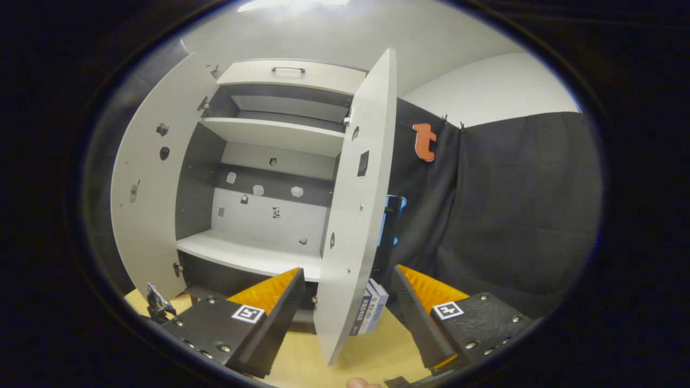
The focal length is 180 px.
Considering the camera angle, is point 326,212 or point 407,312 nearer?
point 407,312

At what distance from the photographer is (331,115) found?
24.30 inches

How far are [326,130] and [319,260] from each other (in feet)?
1.90

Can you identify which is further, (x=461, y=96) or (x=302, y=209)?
(x=461, y=96)

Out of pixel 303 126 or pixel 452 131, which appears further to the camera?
pixel 452 131

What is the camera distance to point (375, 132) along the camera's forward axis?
0.22m

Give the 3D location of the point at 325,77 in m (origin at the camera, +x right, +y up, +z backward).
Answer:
(-0.061, 0.431, -0.416)

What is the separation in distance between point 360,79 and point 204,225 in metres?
0.87

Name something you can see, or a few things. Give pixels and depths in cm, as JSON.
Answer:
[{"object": "small labelled box", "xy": [371, 312], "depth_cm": 57.3}, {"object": "pale shelf", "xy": [253, 256], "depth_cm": 55.8}]

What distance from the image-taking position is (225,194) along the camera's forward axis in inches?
25.04

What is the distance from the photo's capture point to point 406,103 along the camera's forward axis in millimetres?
921

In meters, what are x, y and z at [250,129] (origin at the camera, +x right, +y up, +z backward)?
(-0.286, 0.238, -0.429)

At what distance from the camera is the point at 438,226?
102.1 cm

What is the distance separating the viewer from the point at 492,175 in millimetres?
731

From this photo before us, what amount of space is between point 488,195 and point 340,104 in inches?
37.15

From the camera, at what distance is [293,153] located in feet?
2.31

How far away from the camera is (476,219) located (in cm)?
81.4

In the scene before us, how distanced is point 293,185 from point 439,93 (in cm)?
174.8
